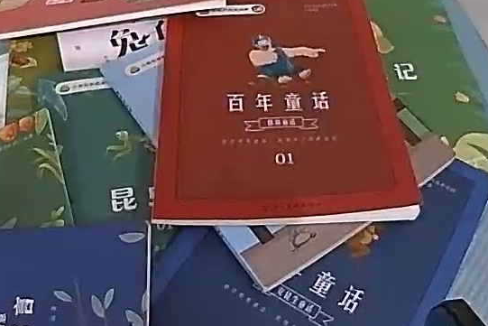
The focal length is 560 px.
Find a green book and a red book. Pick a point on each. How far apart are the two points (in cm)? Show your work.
Green book: pixel (0, 180), depth ~ 37.8 cm
Red book: pixel (276, 110), depth ~ 37.6 cm
Gap in the image plane ~ 19.8 cm
Depth gap = 37.8 - 37.6 = 0.2 cm
Straight-line distance = sqrt(gap in the image plane**2 + depth gap**2) = sqrt(19.8**2 + 0.2**2) = 19.8 cm
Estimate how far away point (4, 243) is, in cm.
34.7
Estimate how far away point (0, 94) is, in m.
0.438
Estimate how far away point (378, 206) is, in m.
0.323
